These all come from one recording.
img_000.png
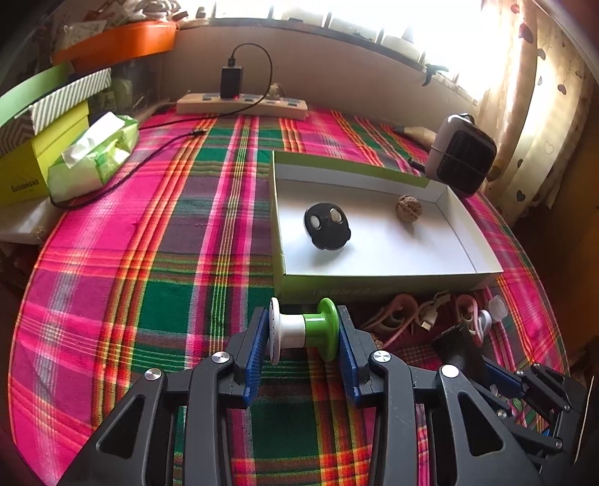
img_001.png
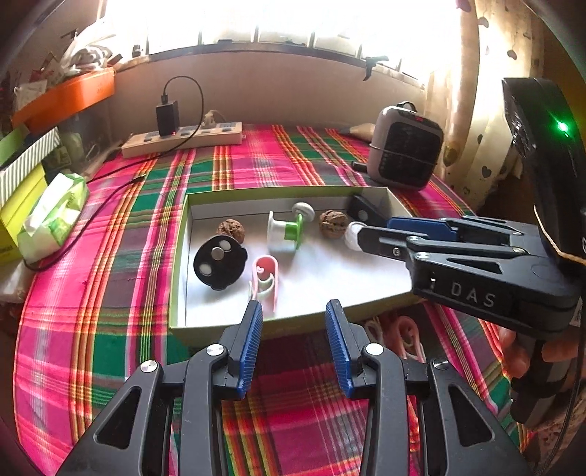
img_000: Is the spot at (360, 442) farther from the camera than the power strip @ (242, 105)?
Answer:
No.
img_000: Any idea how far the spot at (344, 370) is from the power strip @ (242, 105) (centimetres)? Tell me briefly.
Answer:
Approximately 42.8 centimeters.
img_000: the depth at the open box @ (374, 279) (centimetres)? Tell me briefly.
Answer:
Close to 13.6 centimeters.
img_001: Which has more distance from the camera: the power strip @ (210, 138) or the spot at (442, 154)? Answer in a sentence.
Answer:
The spot at (442, 154) is the farther one.
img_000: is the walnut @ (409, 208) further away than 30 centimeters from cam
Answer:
No.
